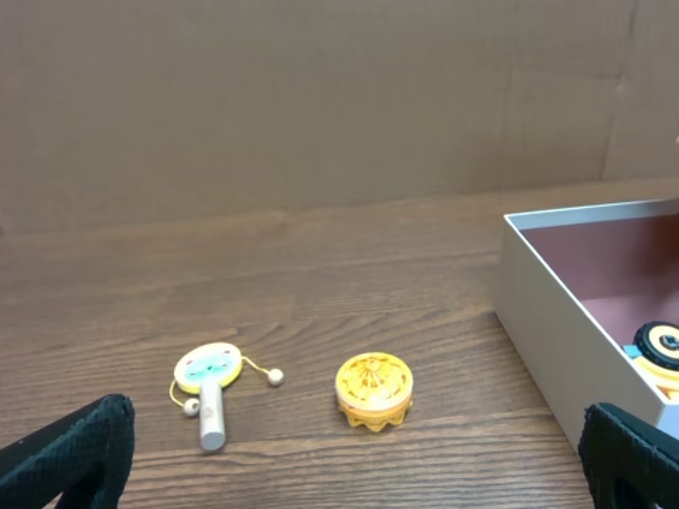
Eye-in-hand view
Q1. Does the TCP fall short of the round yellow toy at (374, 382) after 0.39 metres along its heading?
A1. no

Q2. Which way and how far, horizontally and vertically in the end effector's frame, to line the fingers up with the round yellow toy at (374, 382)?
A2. right by 0.010 metres; down by 0.137 metres

